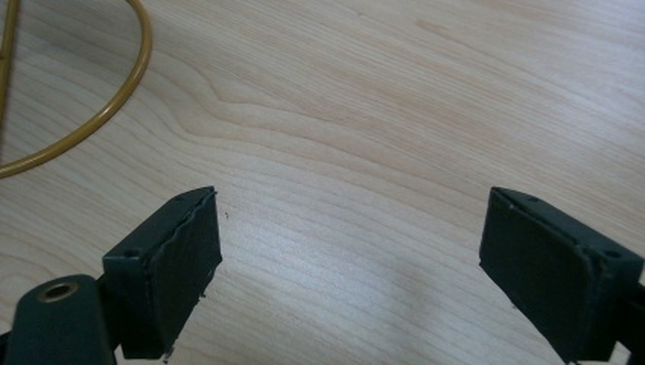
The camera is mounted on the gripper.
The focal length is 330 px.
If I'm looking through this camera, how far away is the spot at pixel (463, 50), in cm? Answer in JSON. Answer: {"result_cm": 19.5}
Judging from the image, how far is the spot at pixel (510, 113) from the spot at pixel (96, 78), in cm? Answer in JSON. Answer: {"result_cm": 22.8}
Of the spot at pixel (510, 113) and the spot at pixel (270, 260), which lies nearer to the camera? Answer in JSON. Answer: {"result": "spot at pixel (270, 260)"}
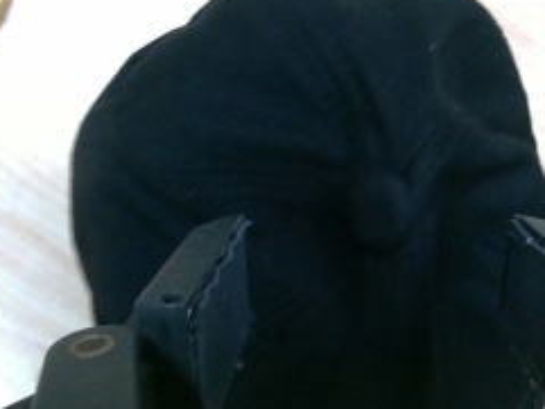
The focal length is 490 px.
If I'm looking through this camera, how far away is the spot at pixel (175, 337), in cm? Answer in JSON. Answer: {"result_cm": 7.3}
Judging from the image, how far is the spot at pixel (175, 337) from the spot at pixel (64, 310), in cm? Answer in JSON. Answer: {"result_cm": 15.6}
